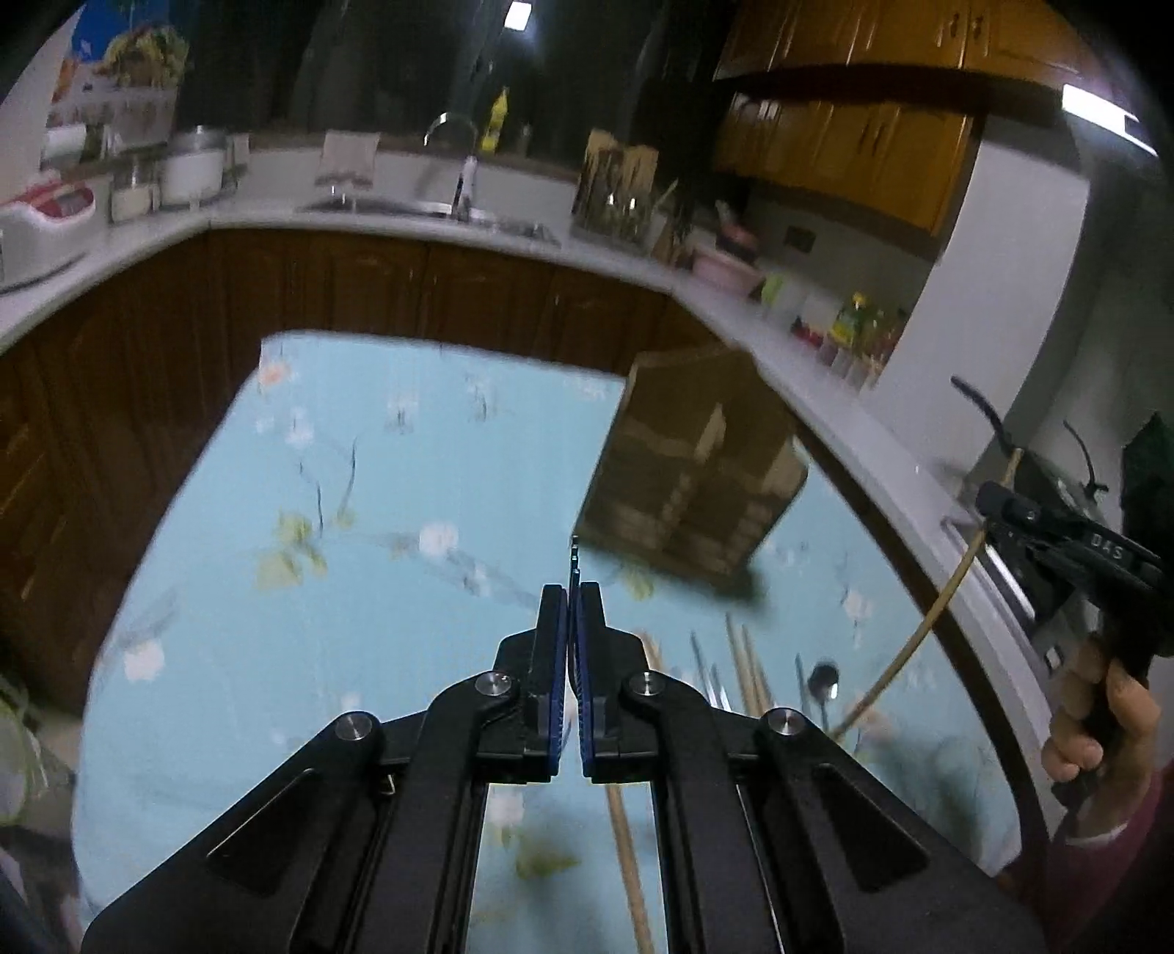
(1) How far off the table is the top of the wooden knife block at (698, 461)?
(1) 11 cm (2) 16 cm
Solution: 2
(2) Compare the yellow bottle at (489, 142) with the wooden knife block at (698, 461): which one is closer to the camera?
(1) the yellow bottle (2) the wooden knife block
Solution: 2
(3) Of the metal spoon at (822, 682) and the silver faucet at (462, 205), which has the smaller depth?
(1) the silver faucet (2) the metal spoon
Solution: 2
